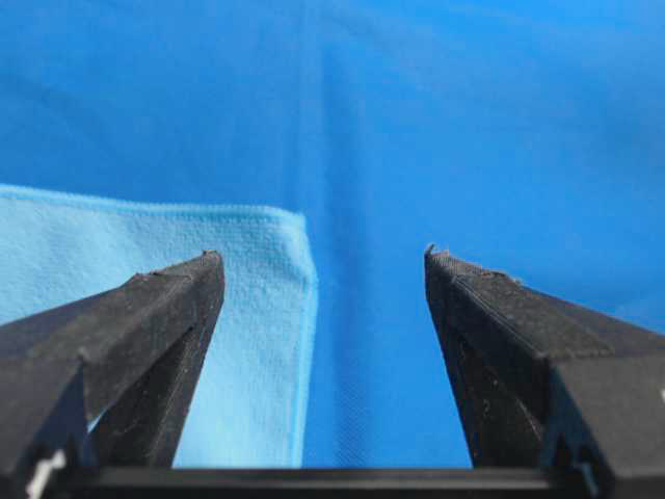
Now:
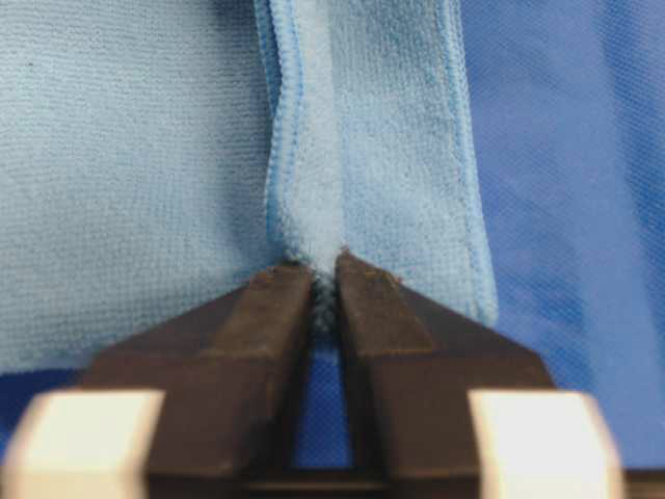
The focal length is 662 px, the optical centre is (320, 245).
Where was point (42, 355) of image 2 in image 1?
out of view
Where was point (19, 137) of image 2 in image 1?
out of view
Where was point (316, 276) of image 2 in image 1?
moved
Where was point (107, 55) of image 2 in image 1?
out of view
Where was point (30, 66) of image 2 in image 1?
out of view
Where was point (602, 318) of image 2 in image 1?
out of view
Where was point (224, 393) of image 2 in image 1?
on the gripper
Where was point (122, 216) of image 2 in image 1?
out of view
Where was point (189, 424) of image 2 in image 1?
on the gripper
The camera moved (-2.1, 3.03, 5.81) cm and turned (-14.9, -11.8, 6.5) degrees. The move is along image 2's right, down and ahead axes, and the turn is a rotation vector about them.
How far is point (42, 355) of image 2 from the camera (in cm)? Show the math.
In image 1: out of view, so can't triangulate
Depth by eye ≈ 14.7 cm
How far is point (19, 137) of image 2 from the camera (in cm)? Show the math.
In image 1: out of view, so can't triangulate
Depth by eye ≈ 15.8 cm
